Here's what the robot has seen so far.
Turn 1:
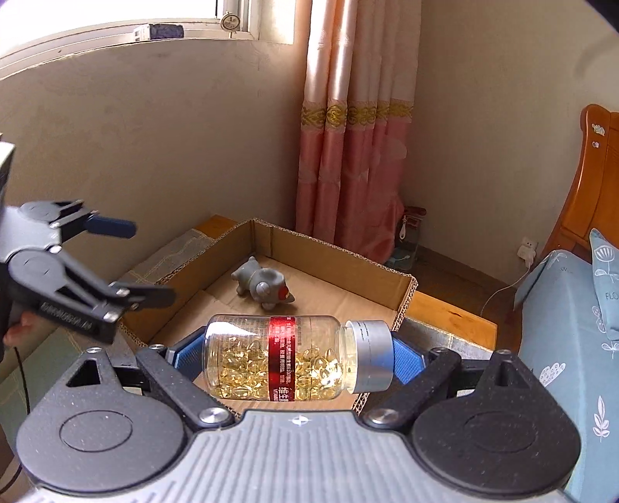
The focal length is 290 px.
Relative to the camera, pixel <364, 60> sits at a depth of 53.6 cm.
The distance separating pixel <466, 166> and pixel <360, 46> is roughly 77.7 cm.
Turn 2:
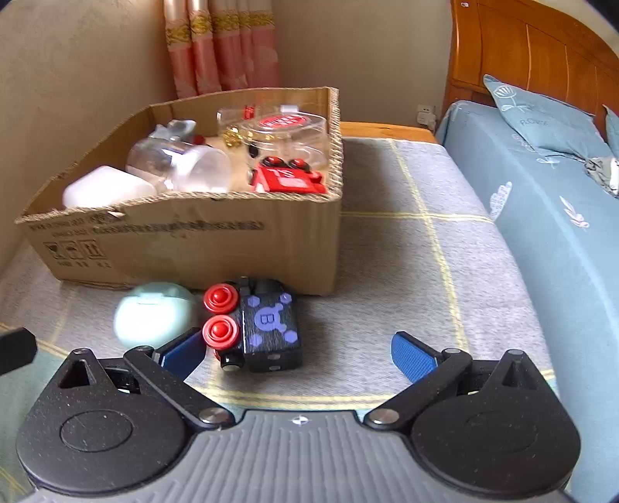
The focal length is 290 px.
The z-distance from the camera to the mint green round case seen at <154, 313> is 15.4 cm.
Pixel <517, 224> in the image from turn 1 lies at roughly 99.7 cm from the camera.
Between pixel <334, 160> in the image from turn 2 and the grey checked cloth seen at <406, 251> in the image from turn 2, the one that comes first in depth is pixel <334, 160> in the image from turn 2.
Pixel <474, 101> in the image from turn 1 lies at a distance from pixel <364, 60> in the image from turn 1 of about 65.5 cm.
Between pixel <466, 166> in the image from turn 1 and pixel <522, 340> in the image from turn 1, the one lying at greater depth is pixel <466, 166> in the image from turn 1.
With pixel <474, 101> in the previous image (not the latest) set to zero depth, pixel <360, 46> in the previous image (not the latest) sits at -35.7 cm.
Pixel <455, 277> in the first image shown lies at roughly 127.8 cm from the camera.
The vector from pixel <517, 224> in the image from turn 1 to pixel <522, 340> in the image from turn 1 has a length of 53.3 cm.
